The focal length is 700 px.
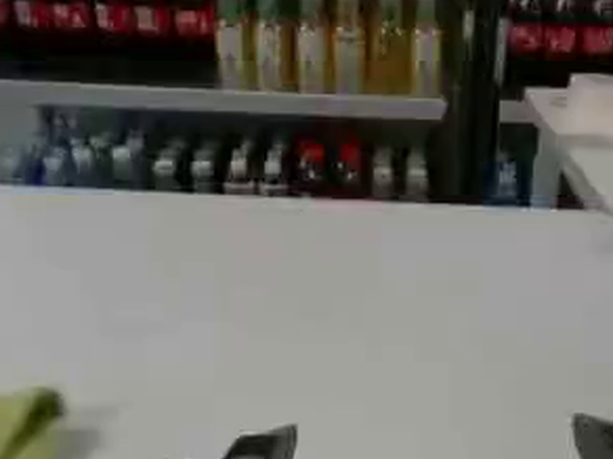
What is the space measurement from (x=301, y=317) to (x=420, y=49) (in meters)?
0.942

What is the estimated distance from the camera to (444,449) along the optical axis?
1.124 feet

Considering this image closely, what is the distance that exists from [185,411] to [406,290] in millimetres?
189

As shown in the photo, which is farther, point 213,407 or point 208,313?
point 208,313

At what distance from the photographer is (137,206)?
65.3 cm

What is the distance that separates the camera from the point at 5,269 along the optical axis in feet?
1.790

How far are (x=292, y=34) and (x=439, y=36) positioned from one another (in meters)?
0.270

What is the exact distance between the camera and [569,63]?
1288mm

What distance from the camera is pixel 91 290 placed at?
512 millimetres

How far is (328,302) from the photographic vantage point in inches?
19.18

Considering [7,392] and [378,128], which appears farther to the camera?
[378,128]

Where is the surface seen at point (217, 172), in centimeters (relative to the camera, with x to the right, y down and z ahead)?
(-17.0, -10.9, 144.6)

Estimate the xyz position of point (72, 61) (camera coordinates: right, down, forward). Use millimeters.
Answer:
(-423, -306, 1406)

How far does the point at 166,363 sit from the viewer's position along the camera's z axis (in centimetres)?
42.4

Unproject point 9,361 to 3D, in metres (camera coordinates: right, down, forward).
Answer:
(-0.171, 0.078, 0.433)

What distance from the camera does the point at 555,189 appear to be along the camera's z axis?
1.154m

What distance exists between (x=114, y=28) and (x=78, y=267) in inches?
35.56

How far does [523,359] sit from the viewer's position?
0.415 meters

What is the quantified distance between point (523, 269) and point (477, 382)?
6.46 inches

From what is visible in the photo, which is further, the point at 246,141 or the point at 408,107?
the point at 246,141

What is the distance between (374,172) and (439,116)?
17.0 cm

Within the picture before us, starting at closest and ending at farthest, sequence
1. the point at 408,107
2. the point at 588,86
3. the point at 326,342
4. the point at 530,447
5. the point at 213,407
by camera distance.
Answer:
1. the point at 530,447
2. the point at 213,407
3. the point at 326,342
4. the point at 588,86
5. the point at 408,107

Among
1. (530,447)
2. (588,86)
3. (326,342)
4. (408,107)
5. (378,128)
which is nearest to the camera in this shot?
(530,447)
